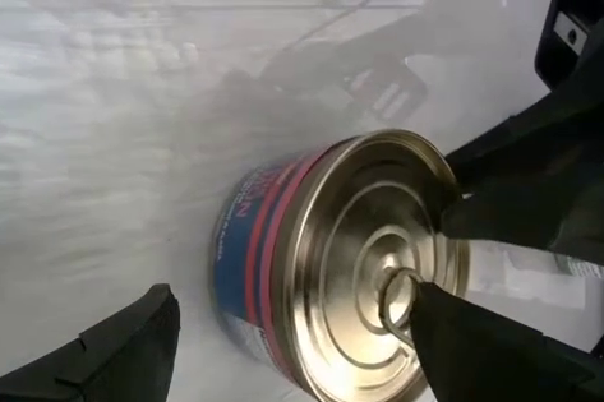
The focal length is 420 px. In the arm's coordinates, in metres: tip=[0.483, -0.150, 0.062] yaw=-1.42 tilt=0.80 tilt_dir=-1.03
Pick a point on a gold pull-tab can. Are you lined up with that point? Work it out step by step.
Gold pull-tab can: at (341, 275)
Spot straight below the gripper: (291, 305)
Offset right in the image ≈ 0.017 m
Offset up in the image ≈ 0.007 m
Image right, in the arm's axes = (cos(yaw), sin(yaw)) = (cos(-1.42), sin(-1.42)) = (0.150, -0.989)
Image up, in the arm's axes = (-sin(yaw), cos(yaw)) = (0.989, 0.150)
Move = offset right × image right + offset up × image up = 0.017 × (0.150, -0.989) + 0.007 × (0.989, 0.150) = (0.009, -0.016) m
Goal = tip + move = (0.483, -0.150) + (0.009, -0.016) = (0.492, -0.166) m
Distance to move = √(0.009² + (-0.016)²) = 0.018 m
Lined up (within 0.02 m)? 0.018 < 0.02, so yes
